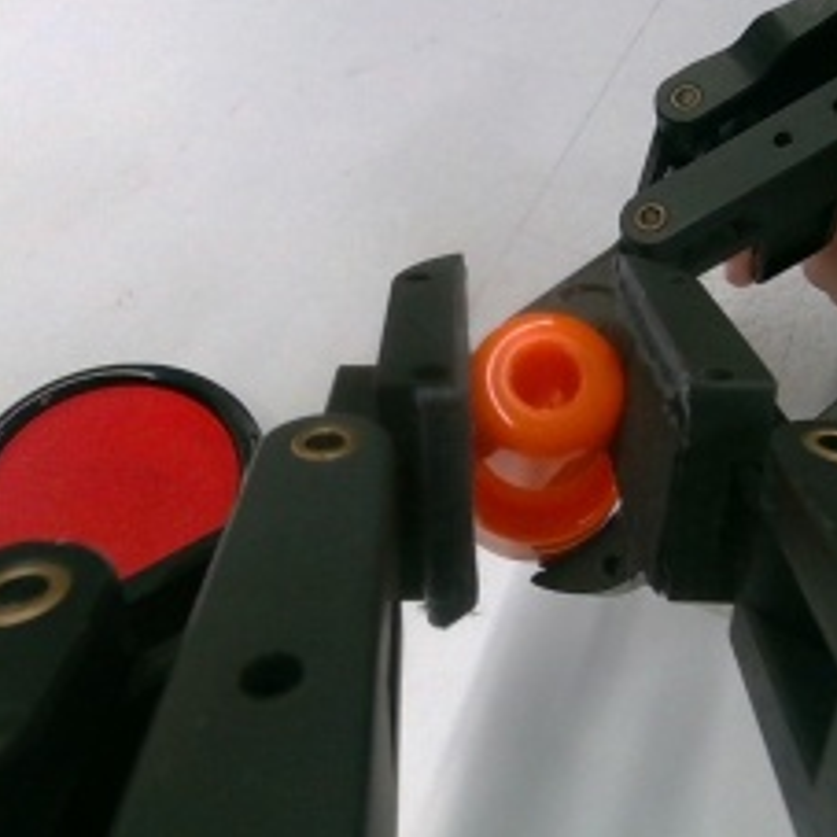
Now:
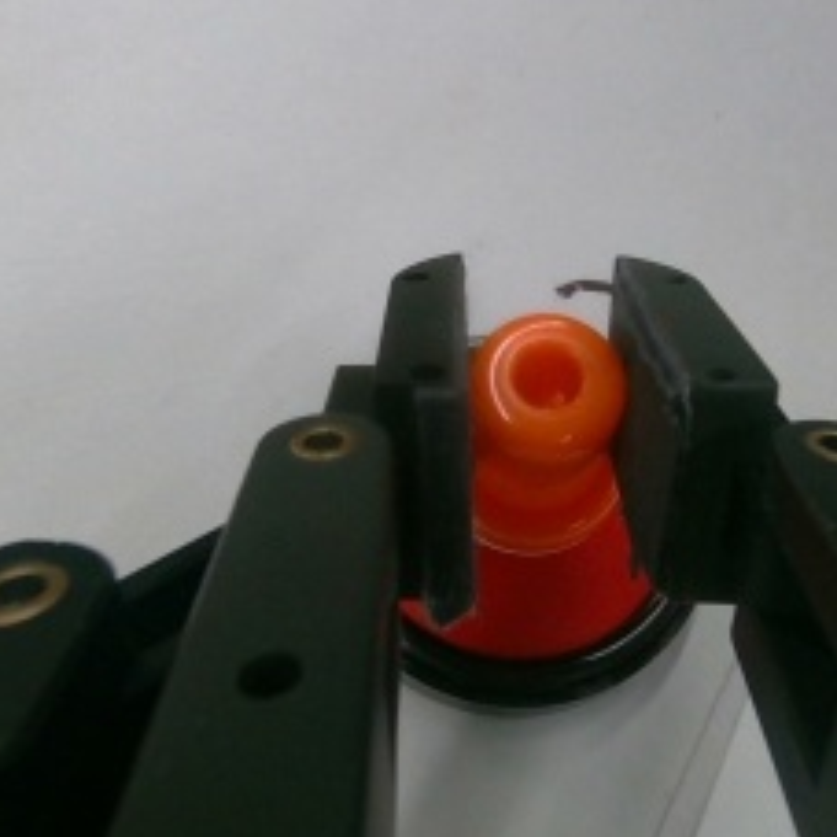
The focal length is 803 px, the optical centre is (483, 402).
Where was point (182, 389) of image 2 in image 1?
out of view
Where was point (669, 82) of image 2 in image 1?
[308, 151]
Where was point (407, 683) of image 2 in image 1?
hidden
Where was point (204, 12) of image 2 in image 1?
out of view
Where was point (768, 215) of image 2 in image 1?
[374, 254]
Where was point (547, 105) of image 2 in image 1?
[200, 176]
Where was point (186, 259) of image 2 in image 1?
out of view
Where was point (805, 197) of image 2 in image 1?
[408, 237]
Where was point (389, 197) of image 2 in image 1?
[52, 262]
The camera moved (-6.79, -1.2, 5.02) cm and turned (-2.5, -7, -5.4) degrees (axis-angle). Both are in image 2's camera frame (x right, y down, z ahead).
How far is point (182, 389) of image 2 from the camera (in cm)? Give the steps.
In image 1: out of view, so can't triangulate
Depth ≈ 15.8 cm
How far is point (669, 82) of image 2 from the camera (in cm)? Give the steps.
In image 1: (308, 151)
Lens distortion: small
Without the rotation = (308, 151) rotated by (2.5, 7, 5.4) degrees = (432, 106)
Parallax in x = 432 - 669 = -237 px
Pixels from centre = 432 - 483 = -51 px
Depth = (focal length × move right - pixels from centre × move ahead) / parallax = (803 × (-6.79) - (-51) × 5.02) / (-237) = (-5452.37 - (-256.02)) / (-237) = -5196.35 / (-237) = 21.9 cm
